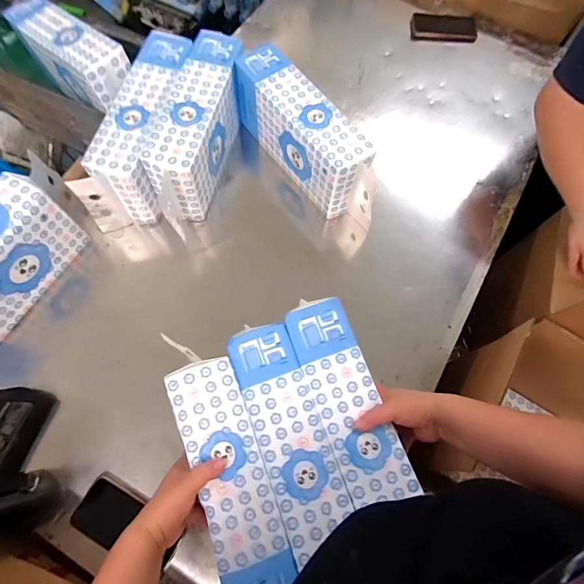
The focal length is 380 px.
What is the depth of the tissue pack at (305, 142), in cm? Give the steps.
Opposite edges: (237, 59), (354, 188)
True size ≈ 35.7 cm
Apparent size = √((354 − 237)² + (188 − 59)²) = 174 px
Depth = focal length × true size / apparent size = 380 × 35.7 / 174 = 78.0 cm
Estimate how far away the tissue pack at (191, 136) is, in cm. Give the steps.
Opposite edges: (235, 37), (167, 219)
True size ≈ 39.1 cm
Apparent size = √((235 − 167)² + (219 − 37)²) = 194 px
Depth = focal length × true size / apparent size = 380 × 39.1 / 194 = 76.6 cm
